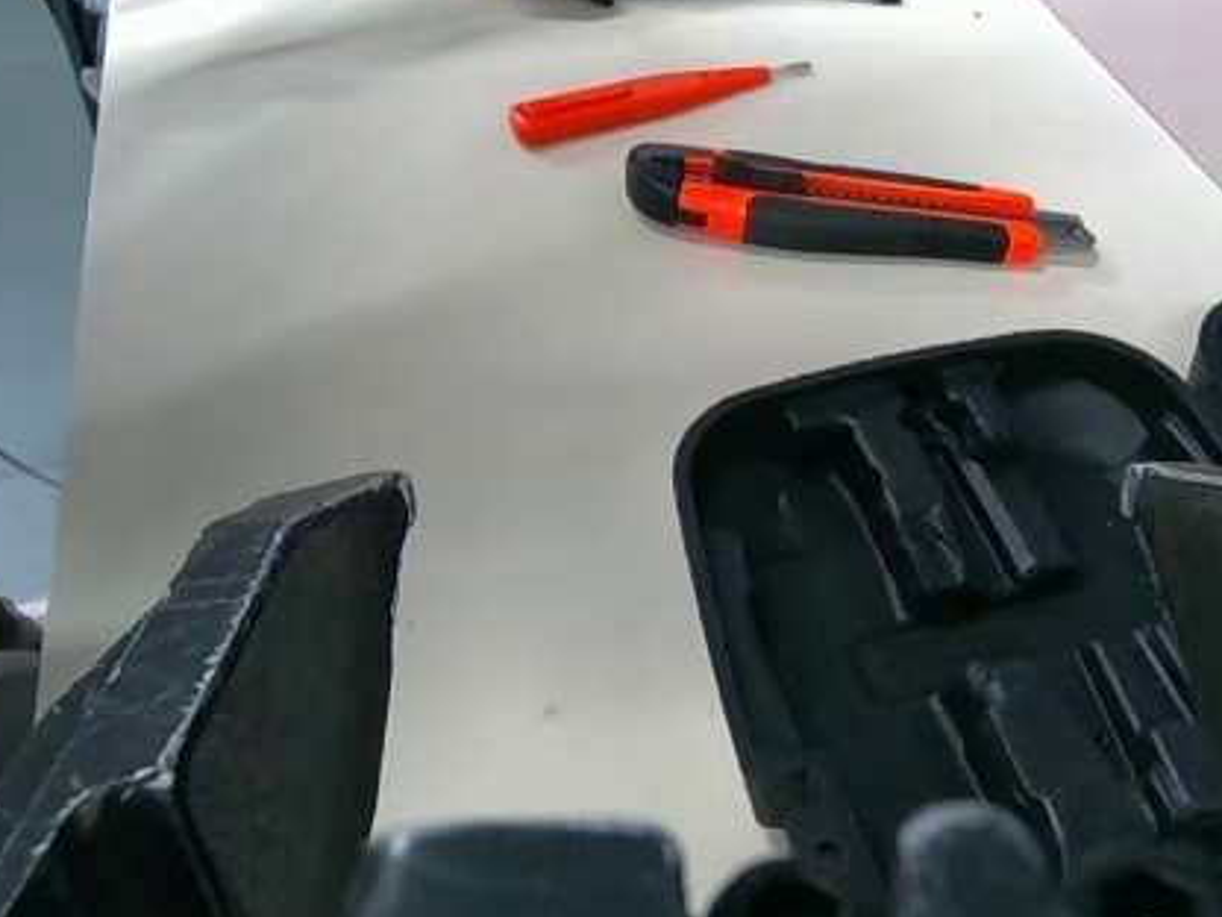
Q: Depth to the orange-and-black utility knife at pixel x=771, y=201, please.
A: The camera is 35.6 cm from the orange-and-black utility knife at pixel x=771, y=201.
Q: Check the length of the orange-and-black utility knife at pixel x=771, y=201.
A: It's 14.6 cm long.
